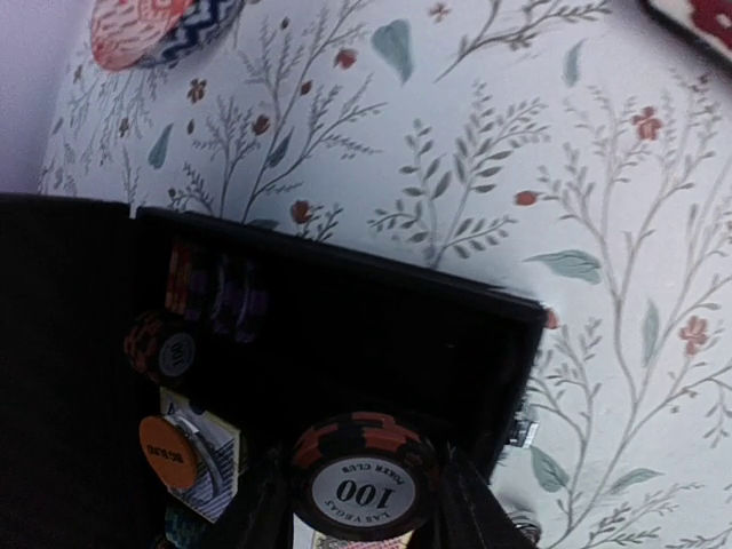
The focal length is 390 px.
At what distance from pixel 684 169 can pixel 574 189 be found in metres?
0.051

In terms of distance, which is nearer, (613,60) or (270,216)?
(613,60)

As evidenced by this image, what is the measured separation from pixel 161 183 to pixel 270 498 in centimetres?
21.2

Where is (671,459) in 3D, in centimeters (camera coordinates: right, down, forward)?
(14.1, 8.7, 12.4)

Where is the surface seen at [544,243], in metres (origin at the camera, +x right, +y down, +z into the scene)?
(0.072, -0.010, 0.143)

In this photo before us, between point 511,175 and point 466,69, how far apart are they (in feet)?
0.165

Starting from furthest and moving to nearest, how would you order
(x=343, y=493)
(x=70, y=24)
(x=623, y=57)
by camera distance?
(x=70, y=24) → (x=623, y=57) → (x=343, y=493)

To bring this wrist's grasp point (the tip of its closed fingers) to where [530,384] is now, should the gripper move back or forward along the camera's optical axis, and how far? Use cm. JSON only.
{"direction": "forward", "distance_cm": 5.6}

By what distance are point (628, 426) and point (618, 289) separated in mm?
61

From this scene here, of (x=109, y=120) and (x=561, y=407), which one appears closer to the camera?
(x=561, y=407)

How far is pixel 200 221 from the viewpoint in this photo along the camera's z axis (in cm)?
17.2

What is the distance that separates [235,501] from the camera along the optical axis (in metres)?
0.066

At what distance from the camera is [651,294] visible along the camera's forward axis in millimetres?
127

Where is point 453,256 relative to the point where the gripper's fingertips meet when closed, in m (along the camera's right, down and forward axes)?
(0.037, -0.057, 0.065)

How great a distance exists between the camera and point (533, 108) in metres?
0.139

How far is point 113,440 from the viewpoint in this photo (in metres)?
0.212

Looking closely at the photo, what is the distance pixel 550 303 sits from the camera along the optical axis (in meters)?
0.144

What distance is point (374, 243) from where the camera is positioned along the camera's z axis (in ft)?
0.561

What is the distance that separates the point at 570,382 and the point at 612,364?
0.020 metres

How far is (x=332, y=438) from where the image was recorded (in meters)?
0.084

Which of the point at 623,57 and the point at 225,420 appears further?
the point at 225,420

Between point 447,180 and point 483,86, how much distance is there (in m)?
0.044

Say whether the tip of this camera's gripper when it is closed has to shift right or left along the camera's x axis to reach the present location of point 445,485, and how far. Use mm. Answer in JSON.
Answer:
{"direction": "right", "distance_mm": 19}

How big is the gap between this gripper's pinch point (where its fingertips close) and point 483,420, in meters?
0.060

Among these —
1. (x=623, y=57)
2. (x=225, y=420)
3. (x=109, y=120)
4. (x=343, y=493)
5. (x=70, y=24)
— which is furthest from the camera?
(x=70, y=24)

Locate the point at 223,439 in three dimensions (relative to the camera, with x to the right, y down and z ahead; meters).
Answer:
(-0.075, 0.092, 0.187)

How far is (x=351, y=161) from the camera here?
0.172 metres
